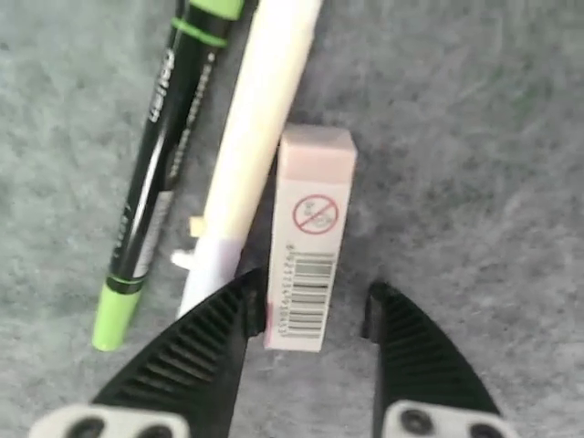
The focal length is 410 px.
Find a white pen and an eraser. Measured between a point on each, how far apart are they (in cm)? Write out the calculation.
White pen: at (247, 138), depth: about 9.1 cm
Eraser: at (308, 236), depth: about 9.2 cm
Gap in the image plane: about 2.6 cm
Depth gap = 9.2 - 9.1 = 0.1 cm
Distance = sqrt(gap in the image plane^2 + depth gap^2) = sqrt(2.6^2 + 0.1^2) = 2.6 cm
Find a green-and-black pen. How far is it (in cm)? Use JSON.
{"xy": [161, 182], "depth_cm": 9.8}
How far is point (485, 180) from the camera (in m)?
0.103
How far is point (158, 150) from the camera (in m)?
0.093
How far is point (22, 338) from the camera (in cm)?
14.1
